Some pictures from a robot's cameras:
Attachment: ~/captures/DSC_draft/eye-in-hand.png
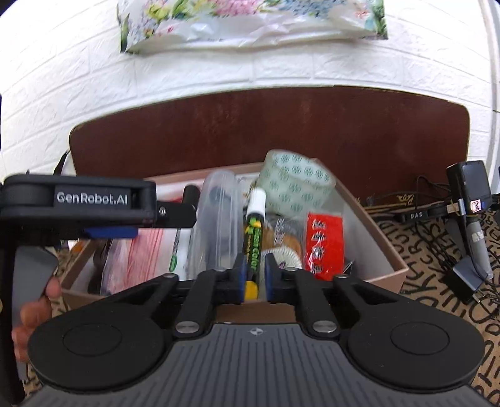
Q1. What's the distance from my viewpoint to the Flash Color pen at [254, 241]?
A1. Depth: 7.5 in.

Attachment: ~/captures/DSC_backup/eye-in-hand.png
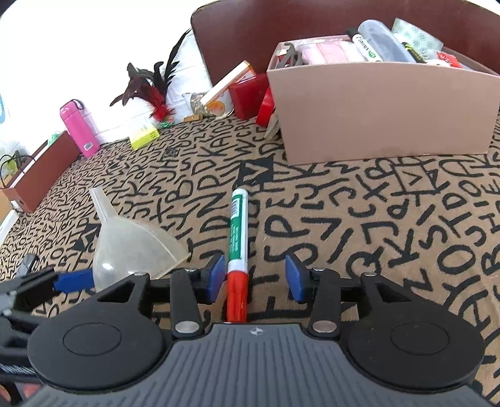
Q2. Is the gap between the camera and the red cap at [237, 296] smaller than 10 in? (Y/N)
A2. Y

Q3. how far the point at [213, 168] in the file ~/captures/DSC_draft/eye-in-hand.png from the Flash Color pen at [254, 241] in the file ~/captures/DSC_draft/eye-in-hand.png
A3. Roughly 8.5 in.

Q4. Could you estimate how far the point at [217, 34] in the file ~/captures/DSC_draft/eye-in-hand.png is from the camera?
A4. It's about 11.5 in away.

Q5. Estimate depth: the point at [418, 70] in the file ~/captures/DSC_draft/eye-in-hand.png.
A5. 13.2 in, roughly.

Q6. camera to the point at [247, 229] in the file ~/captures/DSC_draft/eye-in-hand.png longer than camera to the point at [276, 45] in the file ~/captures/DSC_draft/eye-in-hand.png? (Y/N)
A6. N

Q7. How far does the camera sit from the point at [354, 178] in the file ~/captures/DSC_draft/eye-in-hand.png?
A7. Its depth is about 15.4 in.

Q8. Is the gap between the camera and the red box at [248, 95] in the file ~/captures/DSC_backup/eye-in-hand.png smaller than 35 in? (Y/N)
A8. Y

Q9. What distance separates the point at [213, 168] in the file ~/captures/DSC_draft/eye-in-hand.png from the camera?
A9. That's 14.8 in.

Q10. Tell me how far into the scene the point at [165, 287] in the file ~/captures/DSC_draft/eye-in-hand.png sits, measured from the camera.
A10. I'd say 3.1 in.

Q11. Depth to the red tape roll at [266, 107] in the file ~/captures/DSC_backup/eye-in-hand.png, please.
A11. Around 13.1 in.

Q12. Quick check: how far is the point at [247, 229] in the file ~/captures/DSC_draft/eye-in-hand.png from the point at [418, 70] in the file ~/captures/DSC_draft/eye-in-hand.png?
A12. roughly 18.4 in

